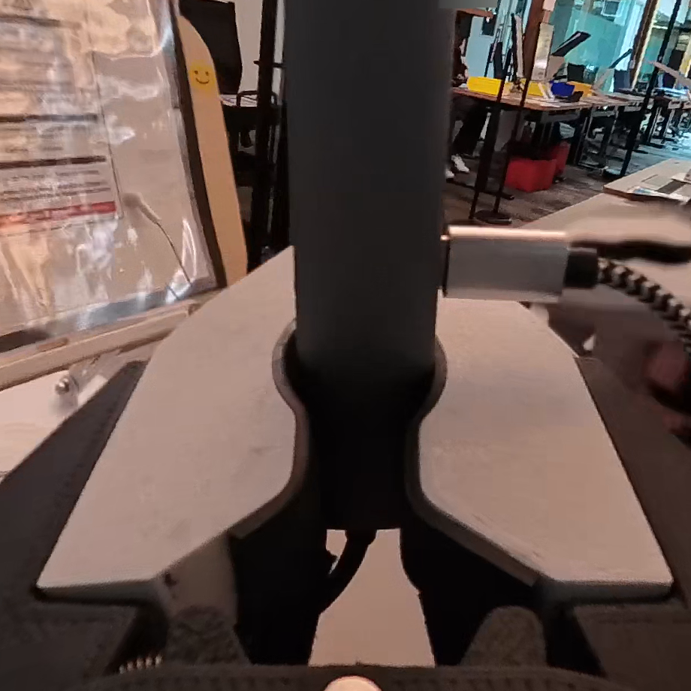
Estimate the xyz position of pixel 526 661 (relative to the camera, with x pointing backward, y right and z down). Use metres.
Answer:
(-0.059, 0.017, 0.029)

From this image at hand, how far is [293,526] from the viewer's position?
74 mm

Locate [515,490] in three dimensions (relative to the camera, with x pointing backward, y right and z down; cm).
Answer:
(-7.4, 2.1, 1.7)

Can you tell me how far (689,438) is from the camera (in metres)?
0.222

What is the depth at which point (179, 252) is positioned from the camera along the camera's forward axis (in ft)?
1.476

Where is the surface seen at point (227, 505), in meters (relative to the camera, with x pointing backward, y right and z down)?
(-0.074, -0.014, 0.018)

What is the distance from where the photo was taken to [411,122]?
0.242 ft

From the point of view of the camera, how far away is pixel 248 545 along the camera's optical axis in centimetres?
7.1

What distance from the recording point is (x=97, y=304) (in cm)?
40.3

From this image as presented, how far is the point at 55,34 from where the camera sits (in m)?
0.367

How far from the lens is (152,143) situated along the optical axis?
16.80 inches

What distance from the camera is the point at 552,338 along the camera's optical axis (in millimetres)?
97
